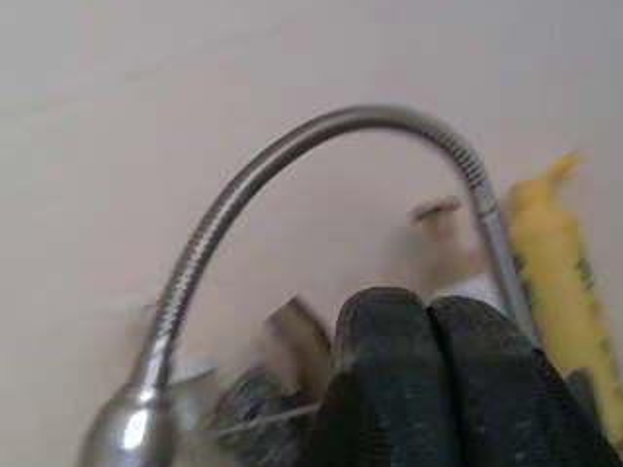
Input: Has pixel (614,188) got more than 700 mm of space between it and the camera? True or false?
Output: false
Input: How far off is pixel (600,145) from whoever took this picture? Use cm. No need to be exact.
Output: roughly 54 cm
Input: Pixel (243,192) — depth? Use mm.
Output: roughly 398 mm
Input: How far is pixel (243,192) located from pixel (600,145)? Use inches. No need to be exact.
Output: roughly 11 in
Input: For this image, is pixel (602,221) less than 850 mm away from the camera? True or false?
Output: true
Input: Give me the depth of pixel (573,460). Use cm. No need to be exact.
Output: roughly 6 cm
